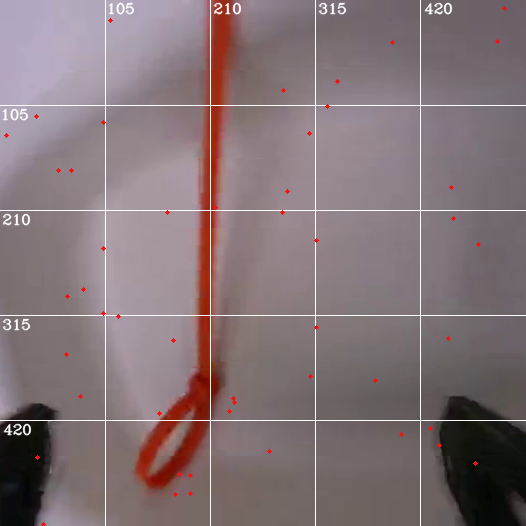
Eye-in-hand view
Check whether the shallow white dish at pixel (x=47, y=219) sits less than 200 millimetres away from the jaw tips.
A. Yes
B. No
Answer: A.
